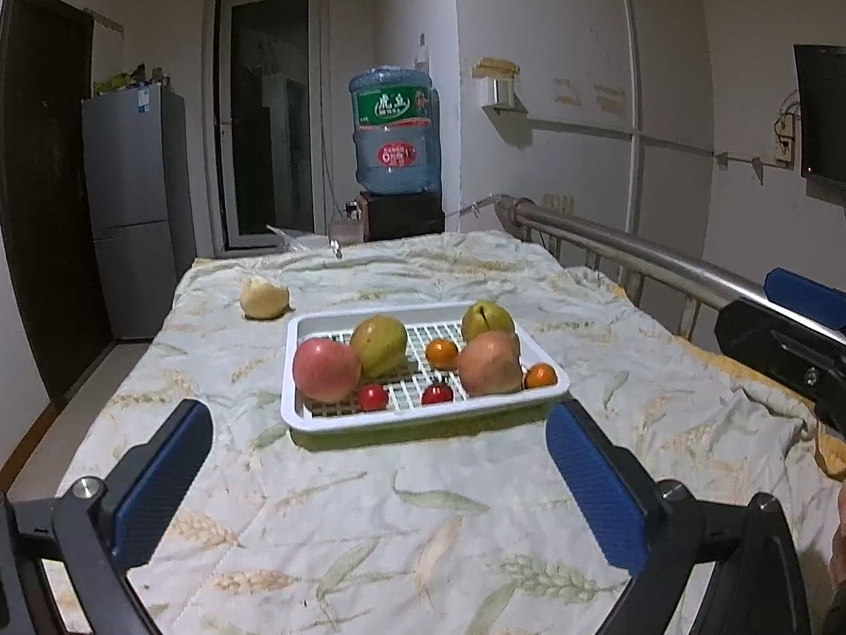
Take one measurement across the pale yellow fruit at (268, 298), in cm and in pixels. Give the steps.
Physical size ≈ 8.5 cm
Edge pixels: (239, 298), (290, 298)
Size in the image = 290 - 239 = 51 px
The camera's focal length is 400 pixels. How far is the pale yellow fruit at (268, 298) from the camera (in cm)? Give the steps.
Distance = focal length × physical size / size in the image = 400 × 8.5 / 51 = 66.7 cm
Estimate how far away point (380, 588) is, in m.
0.222
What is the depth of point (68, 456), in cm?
119.6
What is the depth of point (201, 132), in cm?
231.9
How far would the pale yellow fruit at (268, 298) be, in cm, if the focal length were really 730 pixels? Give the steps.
Distance = focal length × physical size / size in the image = 730 × 8.5 / 51 = 121.7 cm
